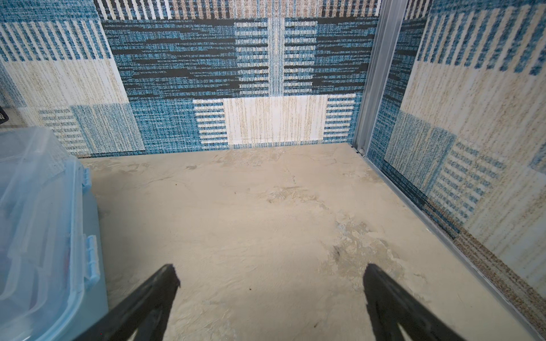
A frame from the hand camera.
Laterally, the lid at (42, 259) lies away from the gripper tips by 16.2 cm left.
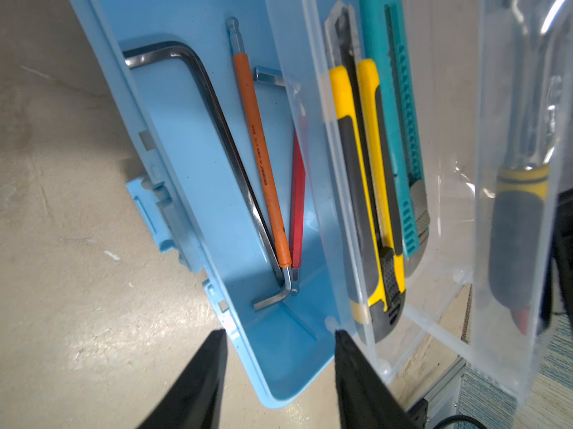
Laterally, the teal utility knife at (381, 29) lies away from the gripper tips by 5.2 cm right.
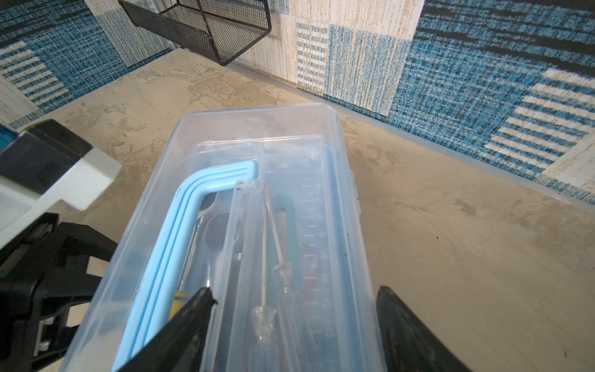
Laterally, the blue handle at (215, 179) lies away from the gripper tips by 5.5 cm left.
